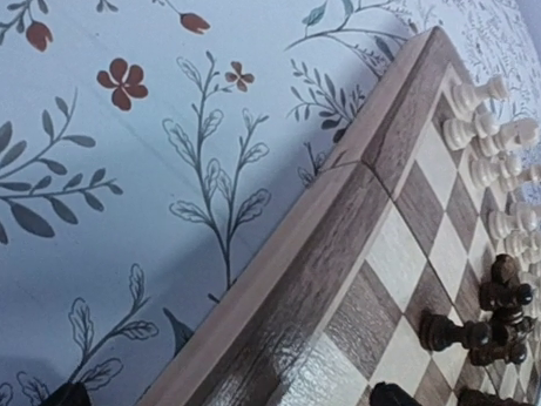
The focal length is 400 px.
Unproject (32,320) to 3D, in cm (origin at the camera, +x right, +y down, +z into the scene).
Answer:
(-6.2, 3.1, 8.8)

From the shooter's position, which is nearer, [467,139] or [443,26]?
[467,139]

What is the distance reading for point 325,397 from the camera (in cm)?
11.5

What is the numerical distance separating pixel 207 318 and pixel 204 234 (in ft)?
0.088

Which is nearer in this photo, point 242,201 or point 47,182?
point 47,182

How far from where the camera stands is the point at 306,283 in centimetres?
11.6

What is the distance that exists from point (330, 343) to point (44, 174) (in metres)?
0.098

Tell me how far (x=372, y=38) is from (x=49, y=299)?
201 mm

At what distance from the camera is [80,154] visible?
10.4 centimetres

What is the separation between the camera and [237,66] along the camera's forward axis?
14.4 cm

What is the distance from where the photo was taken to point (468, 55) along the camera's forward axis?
1.000ft

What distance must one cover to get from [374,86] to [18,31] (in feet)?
0.536

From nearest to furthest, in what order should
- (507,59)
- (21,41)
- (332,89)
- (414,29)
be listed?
(21,41), (332,89), (414,29), (507,59)

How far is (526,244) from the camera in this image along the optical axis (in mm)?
220

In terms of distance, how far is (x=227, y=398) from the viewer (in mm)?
95

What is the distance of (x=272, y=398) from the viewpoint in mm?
103

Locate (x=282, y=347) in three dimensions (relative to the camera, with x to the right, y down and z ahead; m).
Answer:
(0.004, 0.041, 0.107)

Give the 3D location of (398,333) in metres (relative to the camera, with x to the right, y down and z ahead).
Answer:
(0.049, 0.049, 0.141)

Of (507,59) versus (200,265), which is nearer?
(200,265)

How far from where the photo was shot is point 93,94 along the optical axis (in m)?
0.108

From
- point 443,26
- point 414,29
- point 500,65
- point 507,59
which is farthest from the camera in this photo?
point 507,59

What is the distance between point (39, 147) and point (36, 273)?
0.114 feet

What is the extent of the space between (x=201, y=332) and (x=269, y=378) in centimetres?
2.5
